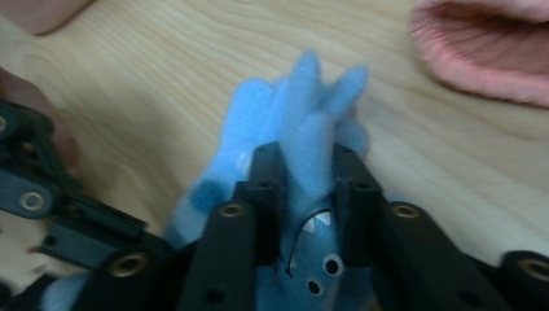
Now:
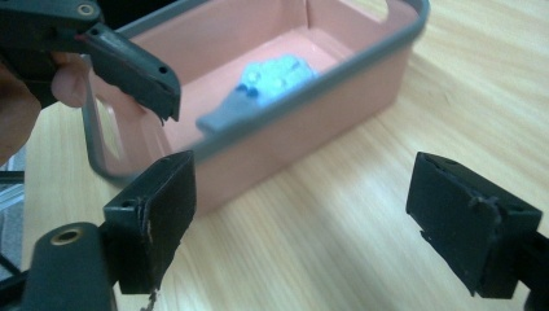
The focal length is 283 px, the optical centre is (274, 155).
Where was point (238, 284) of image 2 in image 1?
[99, 56]
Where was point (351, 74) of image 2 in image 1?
out of view
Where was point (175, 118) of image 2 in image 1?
moved
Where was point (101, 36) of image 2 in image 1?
moved
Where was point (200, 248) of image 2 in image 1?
[61, 48]
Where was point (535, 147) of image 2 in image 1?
out of view
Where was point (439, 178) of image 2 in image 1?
on the gripper
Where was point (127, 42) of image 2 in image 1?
moved
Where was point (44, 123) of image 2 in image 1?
out of view
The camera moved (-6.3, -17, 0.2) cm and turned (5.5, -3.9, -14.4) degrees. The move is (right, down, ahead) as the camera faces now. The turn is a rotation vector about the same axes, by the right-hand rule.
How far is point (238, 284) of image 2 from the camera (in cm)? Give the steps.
Same point in image 1: (99, 56)
Lens distortion: small
Corrected for the turn = (99, 56) rotated by (-5.5, 3.9, 14.4) degrees = (154, 53)
Parallax in y = 53 - 284 = -231 px
Pixels from centre = 53 - 155 = -102 px
Depth = (focal length * move down - pixels from centre * move ahead) / parallax = (283 * (-17) - (-102) * 0.2) / (-231) = (-4811 - (-20.4)) / (-231) = -4790.6 / (-231) = 20.7 cm
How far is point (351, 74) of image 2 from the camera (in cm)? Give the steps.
Same point in image 1: out of view, so can't triangulate
Depth ≈ 19.2 cm
